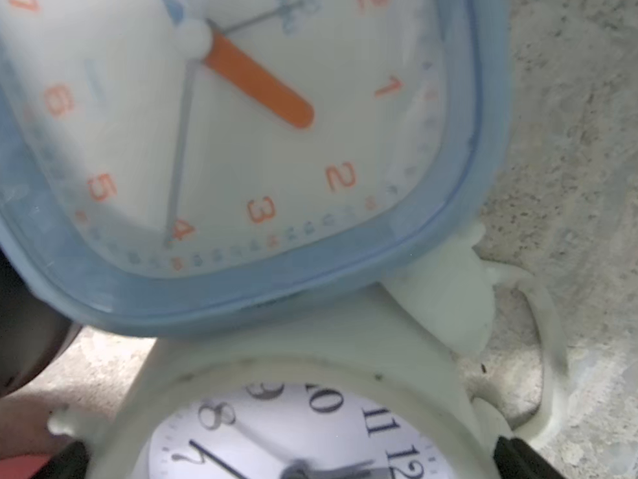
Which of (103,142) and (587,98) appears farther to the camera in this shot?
(587,98)

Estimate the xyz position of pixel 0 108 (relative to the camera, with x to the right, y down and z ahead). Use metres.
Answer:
(-0.058, -0.022, 0.073)

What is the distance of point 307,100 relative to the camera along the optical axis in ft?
0.269

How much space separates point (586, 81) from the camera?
10.6 cm

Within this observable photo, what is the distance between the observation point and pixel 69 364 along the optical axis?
4.89 inches

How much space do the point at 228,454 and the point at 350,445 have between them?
0.079 feet

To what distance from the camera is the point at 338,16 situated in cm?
7.8

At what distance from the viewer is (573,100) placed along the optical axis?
0.107 m

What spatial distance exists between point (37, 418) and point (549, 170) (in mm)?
160

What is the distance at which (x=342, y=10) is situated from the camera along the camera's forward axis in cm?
7.8

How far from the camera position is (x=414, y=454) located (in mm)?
88

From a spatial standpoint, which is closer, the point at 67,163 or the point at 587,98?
the point at 67,163

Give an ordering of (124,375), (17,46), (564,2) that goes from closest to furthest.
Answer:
1. (17,46)
2. (564,2)
3. (124,375)

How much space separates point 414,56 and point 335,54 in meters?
0.014

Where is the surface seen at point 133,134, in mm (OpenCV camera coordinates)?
(-36, -19, 80)

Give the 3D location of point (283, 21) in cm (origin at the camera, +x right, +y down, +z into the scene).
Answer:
(-0.7, -3.7, 7.7)

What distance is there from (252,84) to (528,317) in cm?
9.4

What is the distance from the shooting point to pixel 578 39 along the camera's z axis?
10.3 cm

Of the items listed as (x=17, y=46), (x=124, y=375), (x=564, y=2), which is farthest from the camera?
(x=124, y=375)

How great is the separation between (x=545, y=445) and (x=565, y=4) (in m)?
0.112

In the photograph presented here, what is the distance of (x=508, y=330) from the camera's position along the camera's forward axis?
0.125 metres

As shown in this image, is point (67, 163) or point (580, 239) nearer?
point (67, 163)

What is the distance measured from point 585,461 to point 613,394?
22mm
